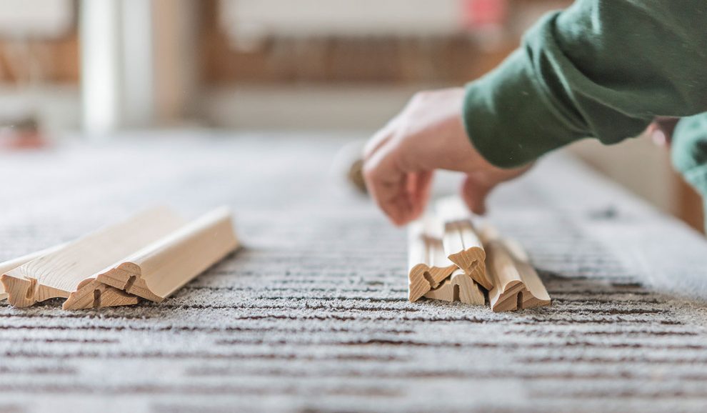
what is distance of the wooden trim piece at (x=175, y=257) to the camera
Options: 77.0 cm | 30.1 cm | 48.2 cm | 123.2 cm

77.0 cm

